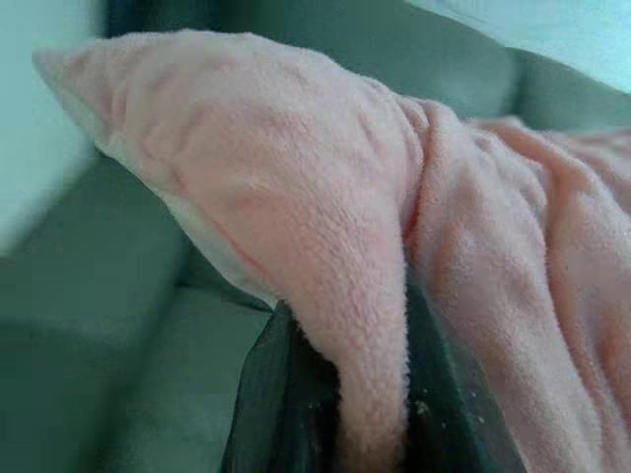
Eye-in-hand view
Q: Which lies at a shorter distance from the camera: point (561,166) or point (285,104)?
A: Point (285,104)
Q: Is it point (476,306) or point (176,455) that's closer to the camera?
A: Point (476,306)
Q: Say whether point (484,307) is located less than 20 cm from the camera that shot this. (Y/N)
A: Y
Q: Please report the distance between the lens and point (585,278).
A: 10.1 cm
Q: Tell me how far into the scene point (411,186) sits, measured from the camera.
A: 10.2 cm
